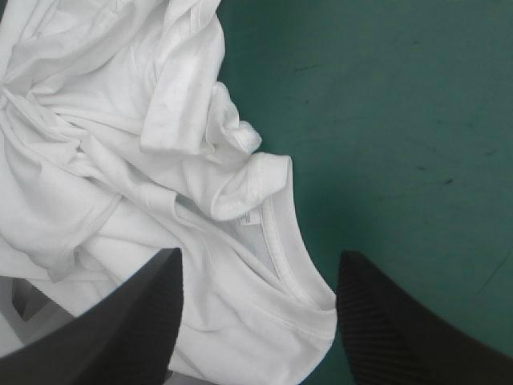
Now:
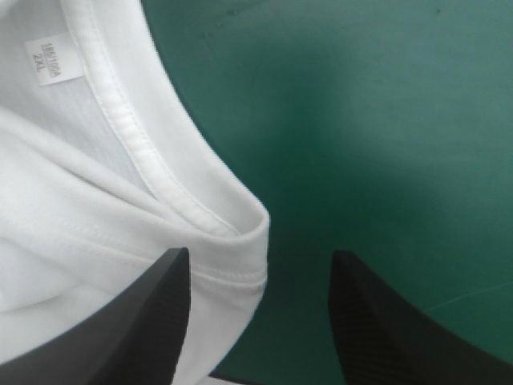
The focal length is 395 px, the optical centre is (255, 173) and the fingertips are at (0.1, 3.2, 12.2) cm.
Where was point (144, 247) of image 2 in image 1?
[274, 309]
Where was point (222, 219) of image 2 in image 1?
[314, 301]
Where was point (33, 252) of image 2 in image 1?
[224, 303]
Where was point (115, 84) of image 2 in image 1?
[275, 230]
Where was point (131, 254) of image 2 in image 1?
[267, 312]
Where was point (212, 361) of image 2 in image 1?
[299, 378]
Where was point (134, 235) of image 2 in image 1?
[271, 302]
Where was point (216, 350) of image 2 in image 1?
[302, 373]
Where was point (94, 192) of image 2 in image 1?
[257, 278]
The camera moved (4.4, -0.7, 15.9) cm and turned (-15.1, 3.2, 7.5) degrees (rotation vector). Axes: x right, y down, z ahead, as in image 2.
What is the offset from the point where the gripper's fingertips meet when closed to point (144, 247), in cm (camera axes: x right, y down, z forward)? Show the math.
In image 1: (274, 309)
Lens distortion: small
Corrected for the turn = (274, 309) rotated by (15.1, -3.2, -7.5) degrees = (261, 198)
Shift in x = 261 - 144 = 117 px
Pixels from centre = 261 - 255 = 6 px
Depth = (focal length * move right - pixels from centre * move ahead) / shift = (395 * 4.4 - 6 * 15.9) / 117 = (1738 - 95.4) / 117 = 1642.6 / 117 = 14.0 cm
Right of the camera = (x - centre x) * depth / focal length = (144 - 255) * 14.0 / 395 = -3.9 cm
Down from the camera = (y - centre y) * depth / focal length = (247 - 173) * 14.0 / 395 = 2.6 cm
Offset = (right, down, depth) - fingertips = (-3.9, 2.6, 14.0) - (0.1, 3.2, 12.2) = (-4.0, -0.6, 1.8) cm
Between the fingers? no
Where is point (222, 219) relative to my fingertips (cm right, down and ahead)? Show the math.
In image 1: (314, 301)
Lens distortion: small
Corrected for the turn = (314, 301) rotated by (15.1, -3.2, -7.5) degrees = (298, 186)
Shift in x = 298 - 222 = 76 px
Pixels from centre = 298 - 255 = 43 px
Depth = (focal length * move right - pixels from centre * move ahead) / shift = (395 * 4.4 - 43 * 15.9) / 76 = (1738 - 683.7) / 76 = 1054.3 / 76 = 13.9 cm
Right of the camera = (x - centre x) * depth / focal length = (222 - 255) * 13.9 / 395 = -1.2 cm
Down from the camera = (y - centre y) * depth / focal length = (219 - 173) * 13.9 / 395 = 1.6 cm
Offset = (right, down, depth) - fingertips = (-1.2, 1.6, 13.9) - (0.1, 3.2, 12.2) = (-1.3, -1.6, 1.7) cm
Between the fingers? no
